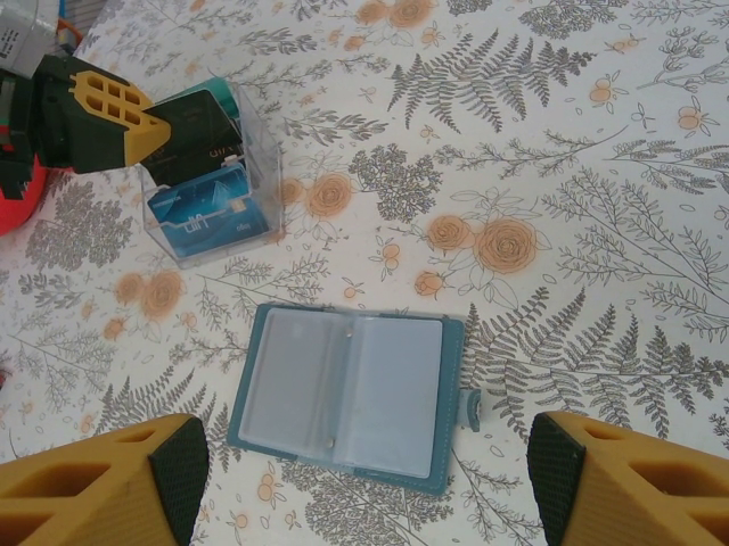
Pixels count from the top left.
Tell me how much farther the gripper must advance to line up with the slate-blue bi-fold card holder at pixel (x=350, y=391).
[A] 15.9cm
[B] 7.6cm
A
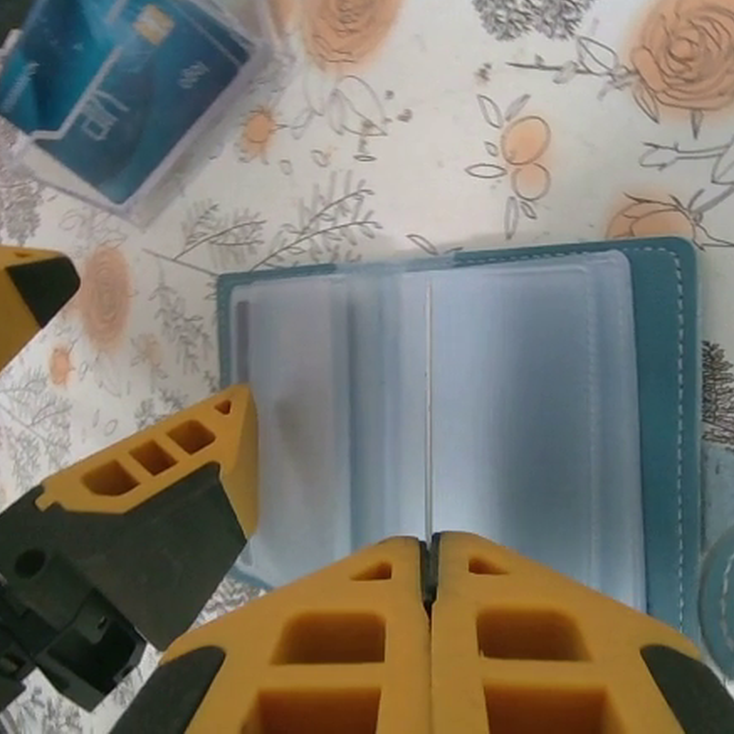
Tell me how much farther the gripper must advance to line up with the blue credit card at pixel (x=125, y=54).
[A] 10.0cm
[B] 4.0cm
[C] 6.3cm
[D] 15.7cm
D
